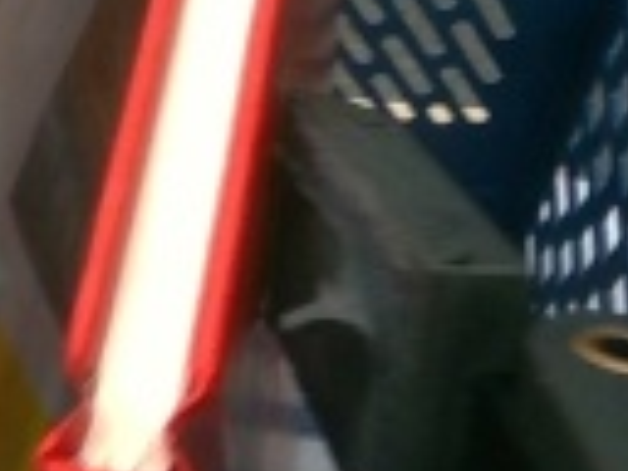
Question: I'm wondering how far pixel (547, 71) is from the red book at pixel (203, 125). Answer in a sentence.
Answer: The estimated distance from pixel (547, 71) to the red book at pixel (203, 125) is 234mm.

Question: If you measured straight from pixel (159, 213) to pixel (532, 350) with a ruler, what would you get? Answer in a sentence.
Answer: In the real scene, pixel (159, 213) and pixel (532, 350) are separated by 26mm, point to point.

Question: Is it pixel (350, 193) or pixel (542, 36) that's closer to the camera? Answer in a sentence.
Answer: Comparing how far pixel (350, 193) and pixel (542, 36) are from the camera, the nearer is pixel (350, 193).

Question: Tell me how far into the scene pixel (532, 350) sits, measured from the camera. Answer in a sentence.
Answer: Pixel (532, 350) sits 76mm from the camera.

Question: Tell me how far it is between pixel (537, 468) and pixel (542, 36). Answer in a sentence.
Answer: In the real scene, pixel (537, 468) and pixel (542, 36) are separated by 237mm, point to point.

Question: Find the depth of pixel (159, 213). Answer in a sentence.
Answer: In camera coordinates, pixel (159, 213) has a depth of 77mm.

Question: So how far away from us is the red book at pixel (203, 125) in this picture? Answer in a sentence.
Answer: The red book at pixel (203, 125) lies at roughly 87mm from the camera.

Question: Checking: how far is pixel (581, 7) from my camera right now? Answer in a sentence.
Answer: The camera's distance to pixel (581, 7) comes out to 285mm.

